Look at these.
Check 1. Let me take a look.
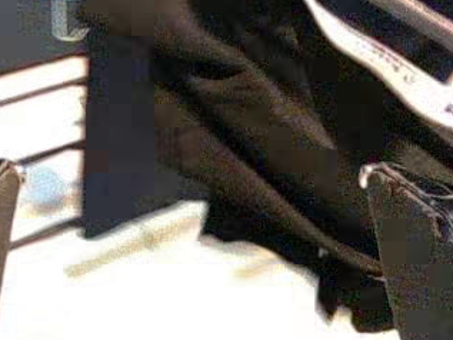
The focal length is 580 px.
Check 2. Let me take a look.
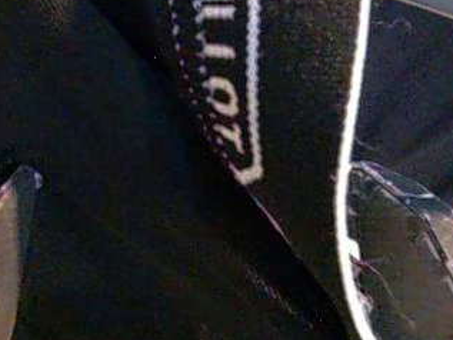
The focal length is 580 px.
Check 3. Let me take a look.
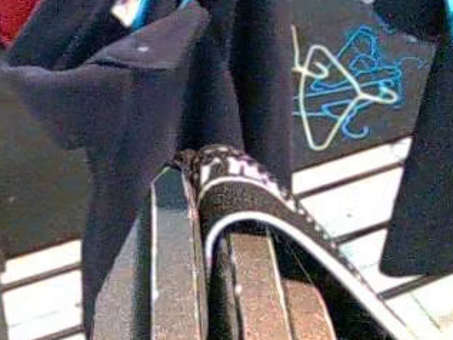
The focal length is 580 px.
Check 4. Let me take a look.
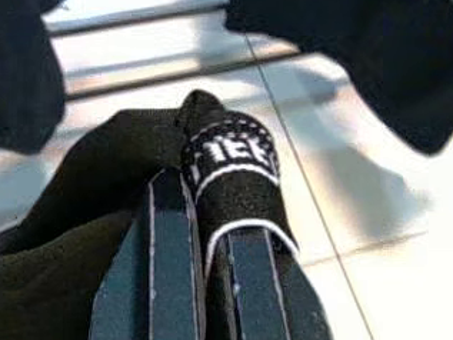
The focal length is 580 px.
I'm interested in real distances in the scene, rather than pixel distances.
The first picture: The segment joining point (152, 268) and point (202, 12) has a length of 687 millimeters.
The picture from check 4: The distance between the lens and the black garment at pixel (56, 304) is 103 millimeters.
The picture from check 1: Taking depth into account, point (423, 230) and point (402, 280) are 13 millimeters apart.
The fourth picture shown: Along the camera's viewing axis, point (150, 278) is 75 millimeters out.
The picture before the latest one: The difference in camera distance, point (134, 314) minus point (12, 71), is -266 millimeters.
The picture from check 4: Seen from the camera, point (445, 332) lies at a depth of 942 millimeters.
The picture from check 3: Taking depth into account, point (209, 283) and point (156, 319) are 10 millimeters apart.
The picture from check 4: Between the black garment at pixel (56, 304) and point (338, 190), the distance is 918 millimeters.
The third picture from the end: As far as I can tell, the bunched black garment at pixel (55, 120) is 96 millimeters from the camera.
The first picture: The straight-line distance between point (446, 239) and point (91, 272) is 868 millimeters.
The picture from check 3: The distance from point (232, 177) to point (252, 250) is 13 millimeters.
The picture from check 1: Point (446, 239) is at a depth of 88 millimeters.
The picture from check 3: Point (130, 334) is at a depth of 66 millimeters.
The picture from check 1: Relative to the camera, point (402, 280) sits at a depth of 104 millimeters.
